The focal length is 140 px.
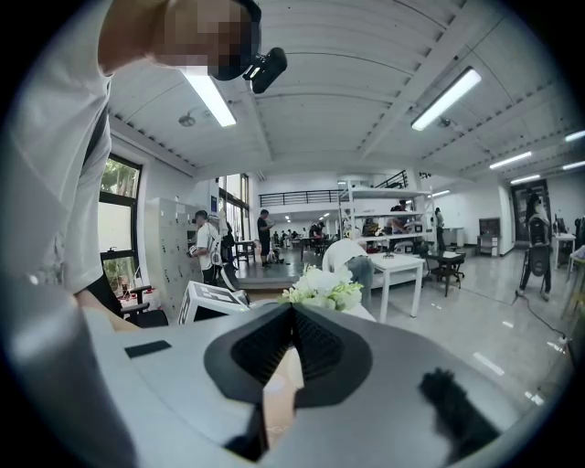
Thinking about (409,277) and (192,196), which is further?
(192,196)

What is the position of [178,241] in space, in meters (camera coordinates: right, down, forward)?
(-1.908, 0.113, 1.919)

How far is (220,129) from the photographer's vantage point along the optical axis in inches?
68.17

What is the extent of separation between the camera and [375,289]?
2352 mm

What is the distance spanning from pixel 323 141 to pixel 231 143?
171.6 cm

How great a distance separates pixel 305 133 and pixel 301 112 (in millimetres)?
500

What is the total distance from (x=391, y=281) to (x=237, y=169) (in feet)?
12.64

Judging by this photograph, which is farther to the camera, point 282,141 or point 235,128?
point 282,141

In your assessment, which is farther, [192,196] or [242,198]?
[242,198]

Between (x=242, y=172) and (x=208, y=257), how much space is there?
1.86 metres

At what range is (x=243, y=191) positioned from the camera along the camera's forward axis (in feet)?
14.91

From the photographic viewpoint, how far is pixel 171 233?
176.9 centimetres

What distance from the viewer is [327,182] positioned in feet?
15.49

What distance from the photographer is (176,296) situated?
174.4 cm

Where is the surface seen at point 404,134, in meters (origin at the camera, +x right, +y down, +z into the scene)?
(2.116, -1.907, 1.853)

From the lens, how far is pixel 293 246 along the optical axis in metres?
5.03

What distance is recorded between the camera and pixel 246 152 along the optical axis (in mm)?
2496
